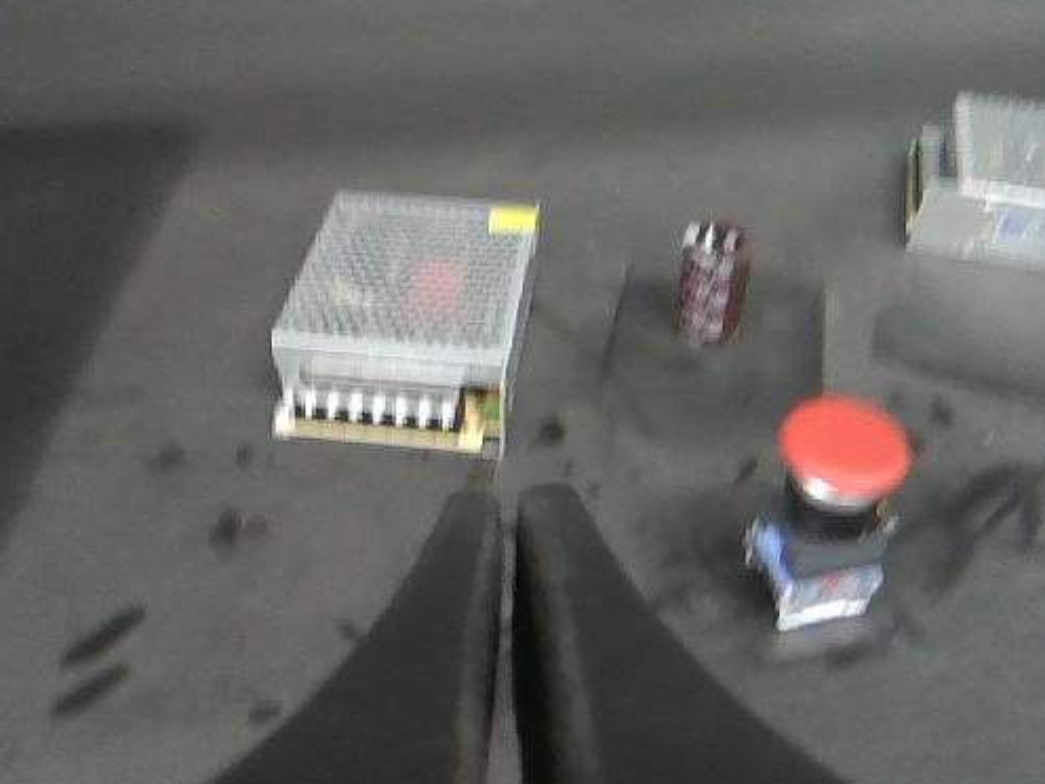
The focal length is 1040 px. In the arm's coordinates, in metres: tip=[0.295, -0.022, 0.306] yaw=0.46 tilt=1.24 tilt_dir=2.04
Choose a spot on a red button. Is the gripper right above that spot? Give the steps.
Red button: pixel (841, 443)
Spot straight below the gripper: below the picture
Offset right in the picture: about 0.105 m
Offset up in the picture: about 0.146 m
Picture right, in the arm's axes = (cos(yaw), sin(yaw)) = (cos(0.46), sin(0.46)) = (0.896, 0.444)
Picture up, in the arm's axes = (-sin(yaw), cos(yaw)) = (-0.444, 0.896)
Move = offset right * picture right + offset up * picture up = 0.105 * (0.896, 0.444) + 0.146 * (-0.444, 0.896) = (0.029, 0.177) m
New position = tip + move = (0.295, -0.022) + (0.029, 0.177) = (0.324, 0.155) m
Distance to move = sqrt(0.029^2 + 0.177^2) = 0.179 m
Lined up (within 0.02 m)? 0.179 >= 0.02, so no
